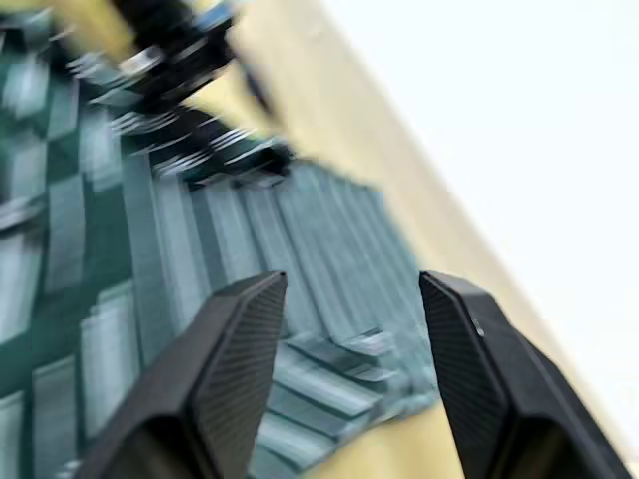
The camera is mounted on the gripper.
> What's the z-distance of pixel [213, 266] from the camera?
223 mm
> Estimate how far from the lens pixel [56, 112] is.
212 mm
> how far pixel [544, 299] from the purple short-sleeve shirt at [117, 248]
Can't see any purple short-sleeve shirt
